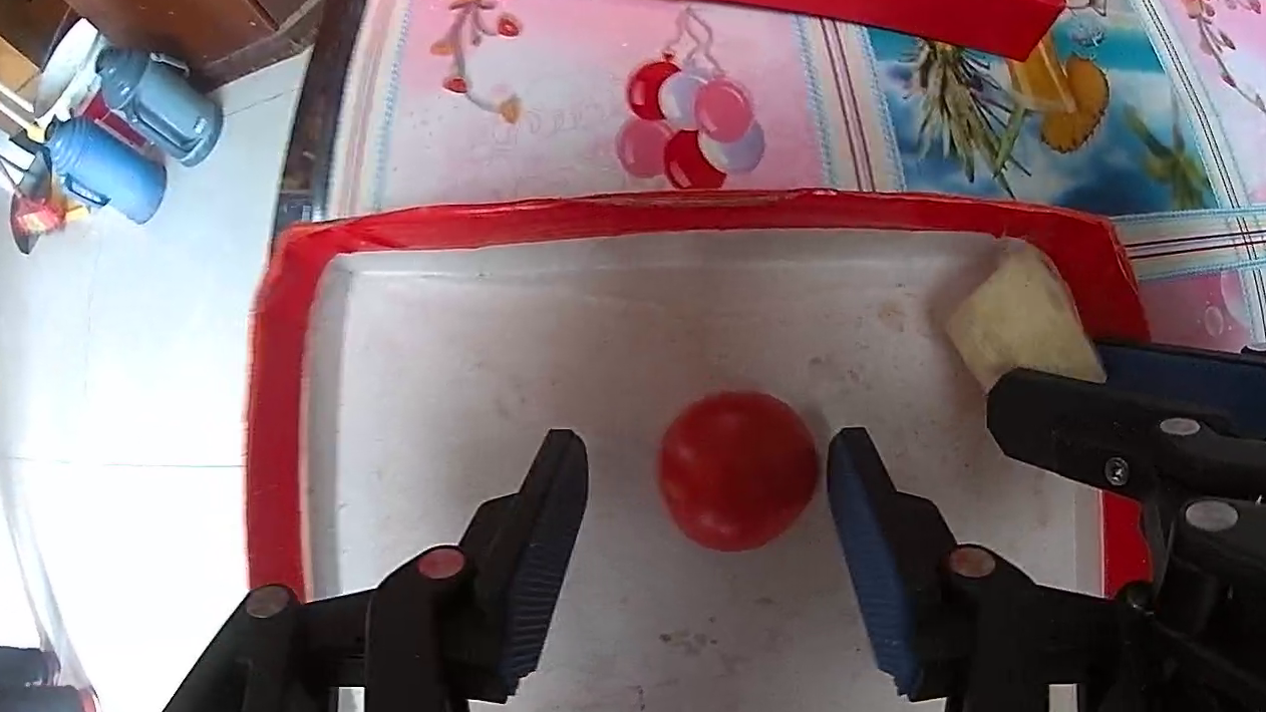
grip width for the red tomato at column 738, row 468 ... 3.1 centimeters.
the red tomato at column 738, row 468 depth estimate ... 11.0 centimeters.
